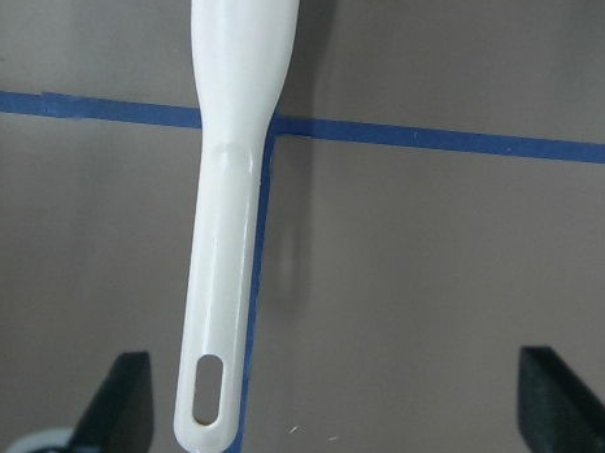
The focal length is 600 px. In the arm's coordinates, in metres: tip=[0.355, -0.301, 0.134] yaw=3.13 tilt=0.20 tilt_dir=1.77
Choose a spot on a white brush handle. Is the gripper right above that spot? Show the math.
White brush handle: at (239, 92)
Going straight down, the gripper lands at: (300, 186)
Error right in the picture: about -0.026 m
Error up in the picture: about 0.059 m
Picture right, in the arm's axes = (cos(yaw), sin(yaw)) = (cos(3.13), sin(3.13)) = (-1.000, 0.012)
Picture up, in the arm's axes = (-sin(yaw), cos(yaw)) = (-0.012, -1.000)
Move = error right * picture right + error up * picture up = -0.026 * (-1.000, 0.012) + 0.059 * (-0.012, -1.000) = (0.025, -0.059) m
Goal = tip + move = (0.355, -0.301) + (0.025, -0.059) = (0.380, -0.360) m
Length of the move = sqrt(0.025^2 + (-0.059)^2) = 0.064 m
Lined up (within 0.02 m)? 0.064 >= 0.02, so no
